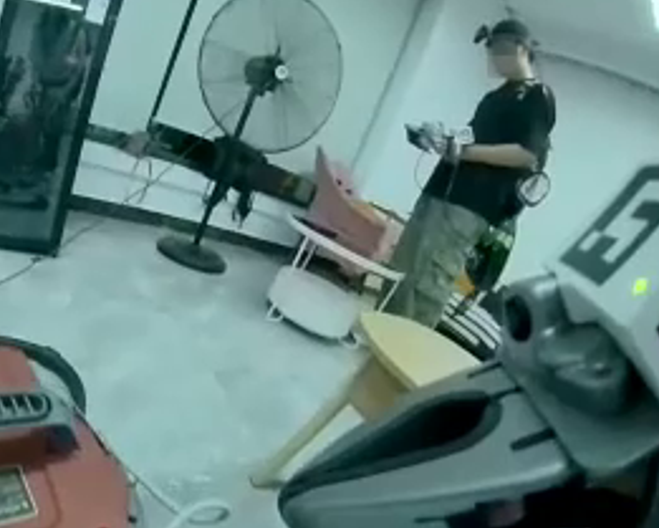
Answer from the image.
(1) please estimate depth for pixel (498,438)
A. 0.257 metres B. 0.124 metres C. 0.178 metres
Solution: B
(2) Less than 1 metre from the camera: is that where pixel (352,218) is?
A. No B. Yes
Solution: A
